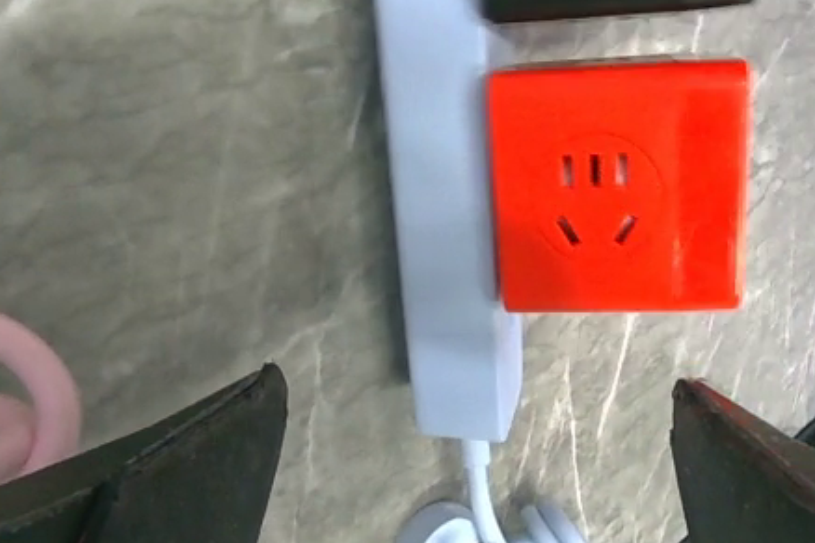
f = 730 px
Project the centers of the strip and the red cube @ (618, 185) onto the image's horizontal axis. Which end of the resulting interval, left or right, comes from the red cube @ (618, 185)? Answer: Right
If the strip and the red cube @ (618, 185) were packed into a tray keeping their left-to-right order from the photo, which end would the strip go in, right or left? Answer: Left
